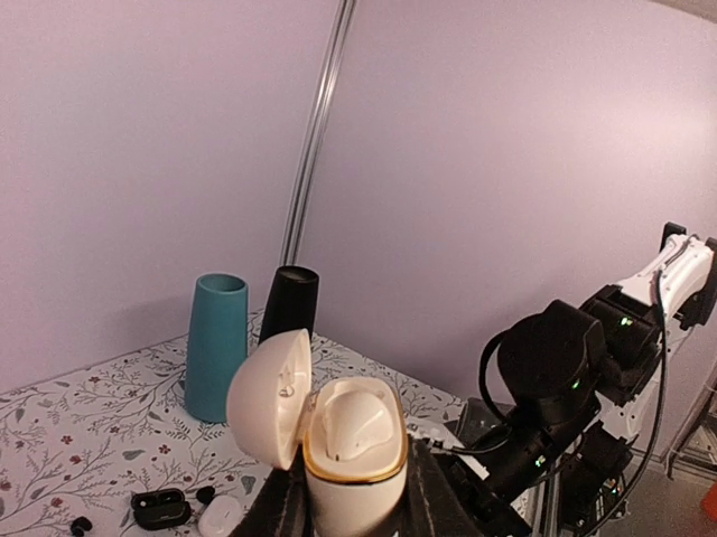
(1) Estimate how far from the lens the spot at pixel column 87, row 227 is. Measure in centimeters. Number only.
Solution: 47.7
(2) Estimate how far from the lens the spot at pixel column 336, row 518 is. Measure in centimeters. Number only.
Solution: 6.7
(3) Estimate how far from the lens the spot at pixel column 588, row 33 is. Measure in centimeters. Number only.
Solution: 56.3
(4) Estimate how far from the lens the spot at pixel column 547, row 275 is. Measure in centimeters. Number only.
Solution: 67.9
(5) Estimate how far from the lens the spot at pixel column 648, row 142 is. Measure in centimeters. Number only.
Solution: 54.6
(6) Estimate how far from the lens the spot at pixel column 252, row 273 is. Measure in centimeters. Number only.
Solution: 86.8
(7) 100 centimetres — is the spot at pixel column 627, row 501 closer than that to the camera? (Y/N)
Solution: Y
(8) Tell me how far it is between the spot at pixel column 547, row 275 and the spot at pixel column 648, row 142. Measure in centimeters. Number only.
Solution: 33.4
